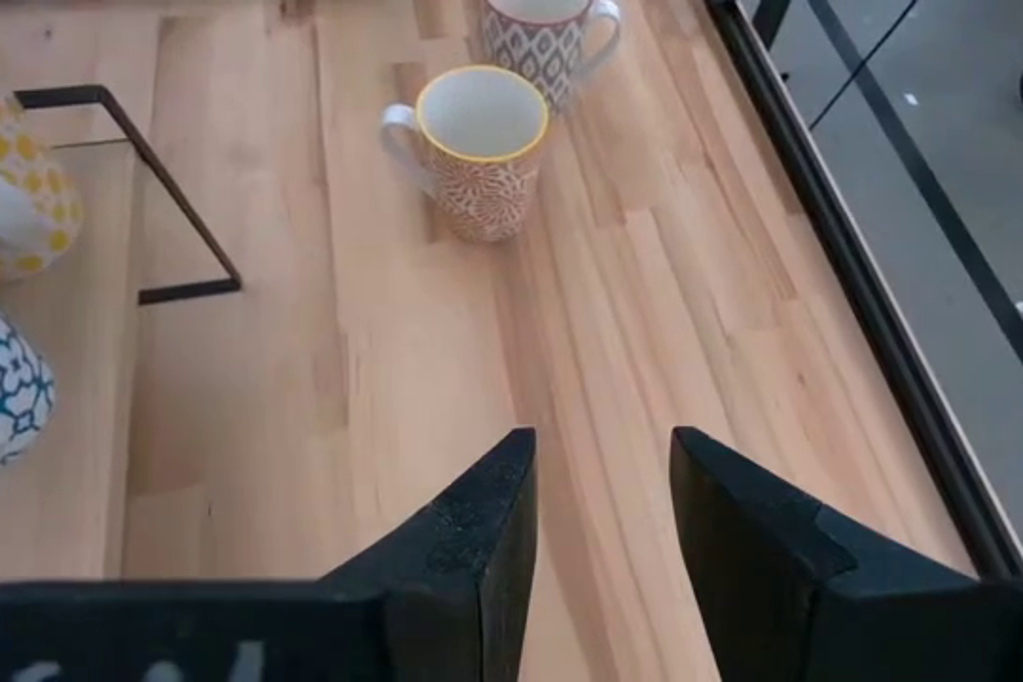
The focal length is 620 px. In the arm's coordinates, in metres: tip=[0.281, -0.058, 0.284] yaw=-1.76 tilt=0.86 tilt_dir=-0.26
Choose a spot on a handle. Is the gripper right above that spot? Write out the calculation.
Handle: at (398, 116)
Where the gripper would land: (533, 616)
Offset right in the picture ≈ -0.098 m
Offset up in the picture ≈ 0.291 m
Picture right, in the arm's axes = (cos(yaw), sin(yaw)) = (cos(-1.76), sin(-1.76)) = (-0.188, -0.982)
Picture up, in the arm's axes = (-sin(yaw), cos(yaw)) = (0.982, -0.188)
Move = offset right · picture right + offset up · picture up = -0.098 · (-0.188, -0.982) + 0.291 · (0.982, -0.188) = (0.304, 0.042) m
Target = tip + move = (0.281, -0.058) + (0.304, 0.042) = (0.585, -0.016) m
Length of the move = √(0.304² + 0.042²) = 0.307 m
Lined up (within 0.02 m)? 0.307 ≥ 0.02, so no
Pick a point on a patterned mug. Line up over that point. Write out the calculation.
Patterned mug: at (16, 201)
Where the gripper would land: (533, 616)
Offset right in the picture ≈ -0.198 m
Offset up in the picture ≈ 0.116 m
Picture right, in the arm's axes = (cos(yaw), sin(yaw)) = (cos(-1.76), sin(-1.76)) = (-0.188, -0.982)
Picture up, in the arm's axes = (-sin(yaw), cos(yaw)) = (0.982, -0.188)
Move = offset right · picture right + offset up · picture up = -0.198 · (-0.188, -0.982) + 0.116 · (0.982, -0.188) = (0.151, 0.173) m
Target = tip + move = (0.281, -0.058) + (0.151, 0.173) = (0.432, 0.115) m
Length of the move = √(0.151² + 0.173²) = 0.230 m
Lined up before moving (within 0.02 m)? 0.230 ≥ 0.02, so no
